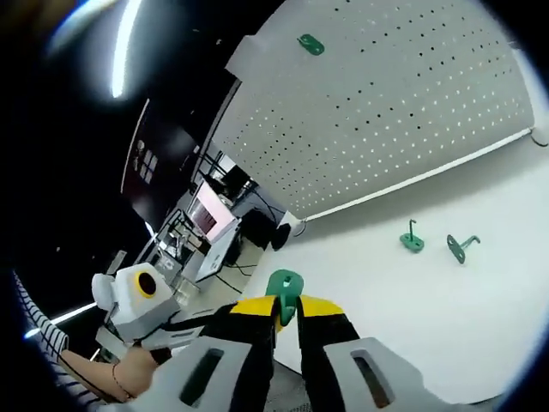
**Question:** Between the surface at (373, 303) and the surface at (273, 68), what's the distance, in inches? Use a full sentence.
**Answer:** The direct distance between the surface at (373, 303) and the surface at (273, 68) works out to 16.3 in.

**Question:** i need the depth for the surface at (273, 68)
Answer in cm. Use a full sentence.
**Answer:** The surface at (273, 68) appears at a camera distance of 24.9 cm.

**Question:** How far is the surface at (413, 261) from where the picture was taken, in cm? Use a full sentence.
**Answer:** From the lens, the surface at (413, 261) is about 20.5 cm away.

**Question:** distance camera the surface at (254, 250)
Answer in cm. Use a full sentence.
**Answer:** The surface at (254, 250) has a depth from the camera of 308.7 cm.

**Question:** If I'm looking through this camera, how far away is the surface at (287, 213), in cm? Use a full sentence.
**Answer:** Looking through the camera, the surface at (287, 213) is about 73.5 cm away.

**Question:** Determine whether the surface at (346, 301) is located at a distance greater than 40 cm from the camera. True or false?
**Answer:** False

